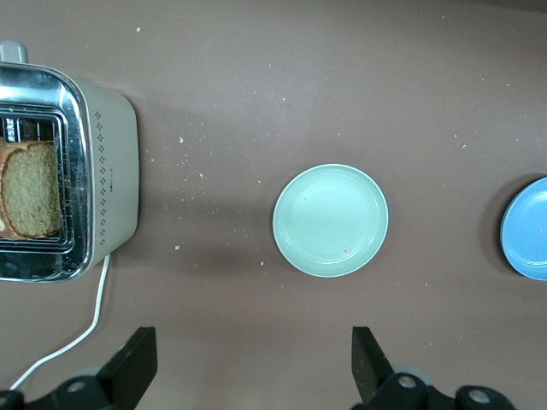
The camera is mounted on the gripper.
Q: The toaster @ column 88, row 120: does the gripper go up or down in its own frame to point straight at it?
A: It's up.
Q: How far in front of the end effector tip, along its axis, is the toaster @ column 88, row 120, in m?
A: Still 0.220 m.
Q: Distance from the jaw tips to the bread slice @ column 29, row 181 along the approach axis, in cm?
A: Around 19.4 cm to go.
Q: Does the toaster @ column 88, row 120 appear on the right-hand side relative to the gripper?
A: No.
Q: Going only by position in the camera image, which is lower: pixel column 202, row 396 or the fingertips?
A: In the camera image, pixel column 202, row 396 appears lower than the fingertips.
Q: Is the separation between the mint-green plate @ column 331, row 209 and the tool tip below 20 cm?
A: No.
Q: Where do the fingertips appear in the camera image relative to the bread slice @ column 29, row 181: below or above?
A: The fingertips appear below the bread slice @ column 29, row 181 in the camera image.
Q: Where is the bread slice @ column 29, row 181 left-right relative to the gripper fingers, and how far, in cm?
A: Around 25.4 cm to the left.
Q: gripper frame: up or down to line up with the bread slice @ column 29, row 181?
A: It's up in the gripper's frame.
